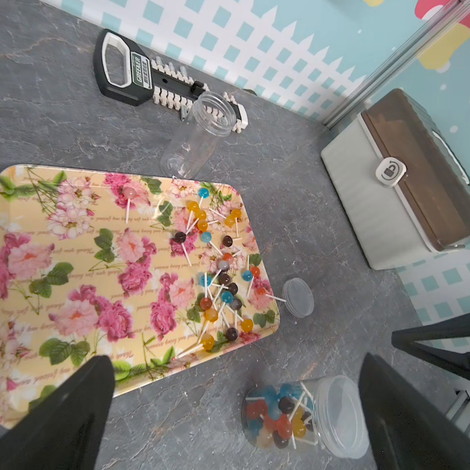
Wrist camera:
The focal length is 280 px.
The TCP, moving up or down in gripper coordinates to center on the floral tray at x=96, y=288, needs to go 9 centimeters down.
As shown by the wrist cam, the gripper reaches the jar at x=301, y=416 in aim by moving down.
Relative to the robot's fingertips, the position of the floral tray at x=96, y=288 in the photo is higher.
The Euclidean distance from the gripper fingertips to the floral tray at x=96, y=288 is 22 centimeters.
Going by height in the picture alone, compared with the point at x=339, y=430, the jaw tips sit higher.
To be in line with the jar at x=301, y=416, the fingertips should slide 6 centimeters to the right.
